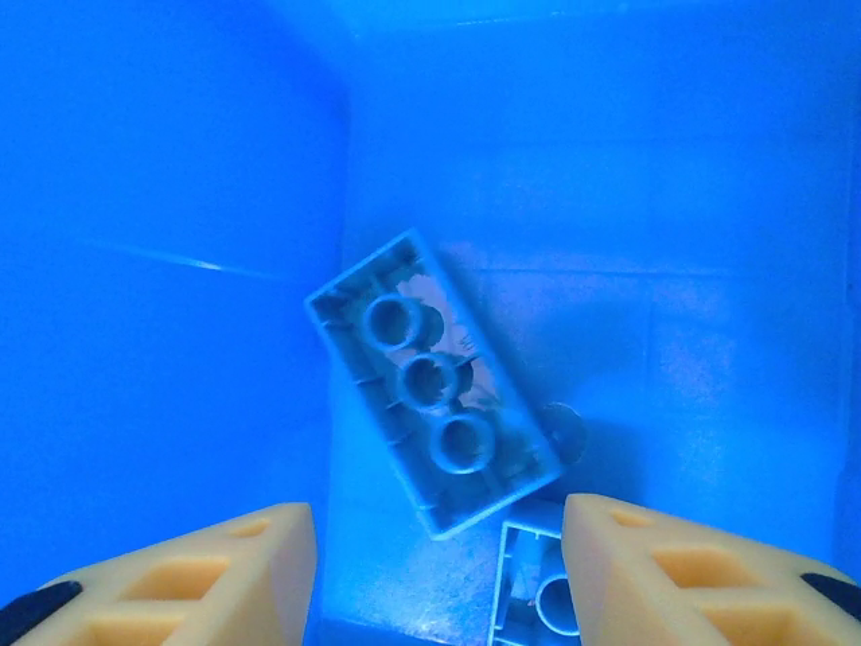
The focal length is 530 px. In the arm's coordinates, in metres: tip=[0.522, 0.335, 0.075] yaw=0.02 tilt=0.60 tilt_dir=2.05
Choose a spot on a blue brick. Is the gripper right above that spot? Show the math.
Blue brick: at (431, 385)
Where the gripper would land: (469, 491)
Gap right in the picture: about -0.009 m
Gap up in the picture: about 0.023 m
Picture right, in the arm's axes = (cos(yaw), sin(yaw)) = (cos(0.02), sin(0.02)) = (1.000, 0.020)
Picture up, in the arm's axes = (-sin(yaw), cos(yaw)) = (-0.020, 1.000)
Move = gap right * picture right + gap up * picture up = -0.009 * (1.000, 0.020) + 0.023 * (-0.020, 1.000) = (-0.009, 0.023) m
New position = tip + move = (0.522, 0.335) + (-0.009, 0.023) = (0.513, 0.358) m
Distance to move = sqrt((-0.009)^2 + 0.023^2) = 0.025 m
Lined up (within 0.02 m)? 0.025 >= 0.02, so no
